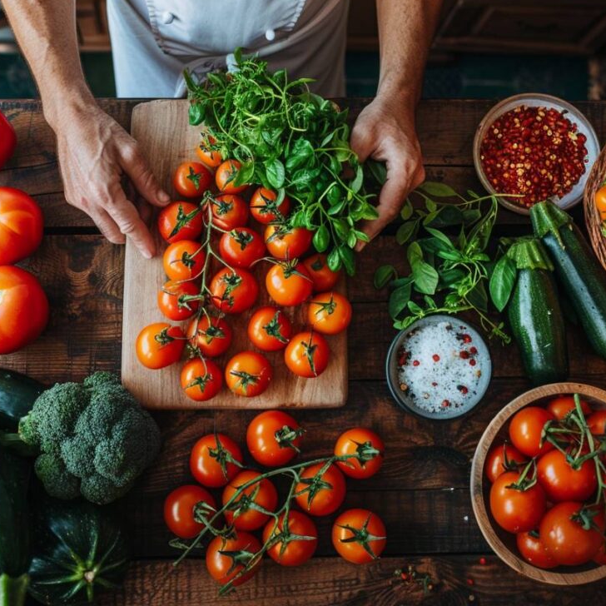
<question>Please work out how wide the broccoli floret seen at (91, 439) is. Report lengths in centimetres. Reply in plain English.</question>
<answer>Around 13.2 cm across.</answer>
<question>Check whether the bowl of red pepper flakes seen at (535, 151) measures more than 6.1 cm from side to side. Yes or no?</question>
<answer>yes</answer>
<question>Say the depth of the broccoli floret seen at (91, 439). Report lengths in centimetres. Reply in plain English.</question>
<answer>It's roughly 80.4 cm from the lens.</answer>
